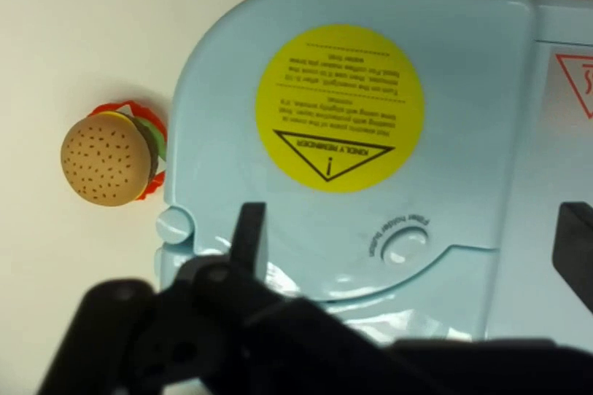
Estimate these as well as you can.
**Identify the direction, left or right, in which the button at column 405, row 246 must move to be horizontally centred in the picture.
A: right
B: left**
B

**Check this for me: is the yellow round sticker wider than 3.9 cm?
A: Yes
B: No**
A

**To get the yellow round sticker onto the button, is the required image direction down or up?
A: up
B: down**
B

